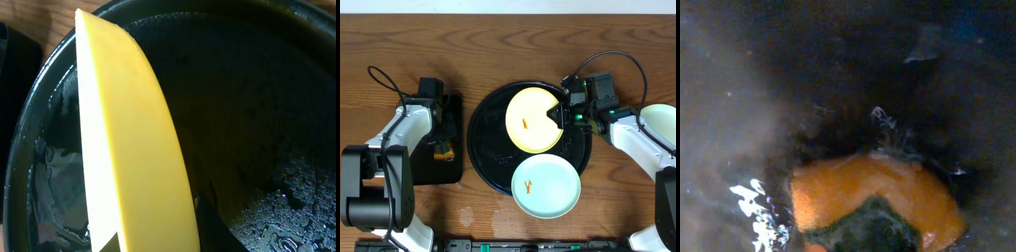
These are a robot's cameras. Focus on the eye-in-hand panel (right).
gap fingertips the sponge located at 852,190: 28 mm
